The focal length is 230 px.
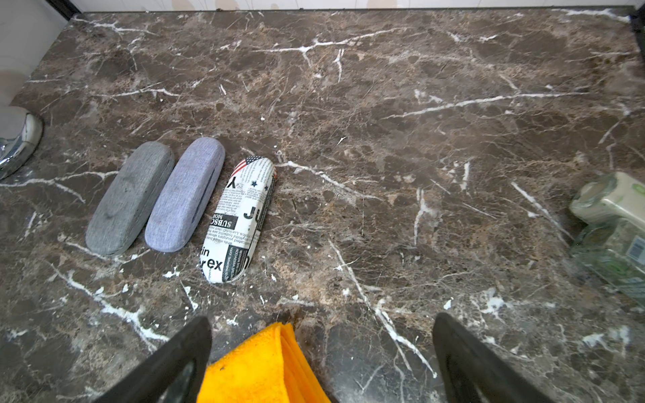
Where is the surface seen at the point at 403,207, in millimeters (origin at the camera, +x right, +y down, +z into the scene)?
(106, 9, 293)

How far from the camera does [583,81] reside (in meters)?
0.318

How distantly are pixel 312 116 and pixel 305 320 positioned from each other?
10.76 inches

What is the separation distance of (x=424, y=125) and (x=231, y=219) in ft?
0.959

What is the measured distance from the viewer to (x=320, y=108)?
36.2 cm

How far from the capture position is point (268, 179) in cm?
29.9

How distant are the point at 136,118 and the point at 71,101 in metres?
0.172

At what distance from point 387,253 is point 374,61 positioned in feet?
0.968

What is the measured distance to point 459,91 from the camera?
1.112 feet

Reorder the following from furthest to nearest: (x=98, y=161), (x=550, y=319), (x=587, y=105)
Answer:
(x=98, y=161), (x=587, y=105), (x=550, y=319)

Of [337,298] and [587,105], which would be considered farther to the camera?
[587,105]

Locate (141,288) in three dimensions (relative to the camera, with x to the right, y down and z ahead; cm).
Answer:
(-24.2, 11.1, 30.4)

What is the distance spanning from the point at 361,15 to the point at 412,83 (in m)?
0.176

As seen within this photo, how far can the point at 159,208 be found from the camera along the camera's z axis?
302 millimetres

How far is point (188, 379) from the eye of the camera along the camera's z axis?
77 millimetres

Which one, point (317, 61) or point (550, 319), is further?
point (317, 61)

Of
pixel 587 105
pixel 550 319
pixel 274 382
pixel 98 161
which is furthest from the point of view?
pixel 98 161

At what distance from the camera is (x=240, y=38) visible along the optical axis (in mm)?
441

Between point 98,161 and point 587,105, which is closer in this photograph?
point 587,105

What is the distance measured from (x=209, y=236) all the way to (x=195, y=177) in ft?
0.262

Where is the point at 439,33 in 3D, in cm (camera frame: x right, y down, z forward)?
(19.9, -26.2, 38.0)

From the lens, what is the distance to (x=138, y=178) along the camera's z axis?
31.8 cm

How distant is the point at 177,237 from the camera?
0.287 metres
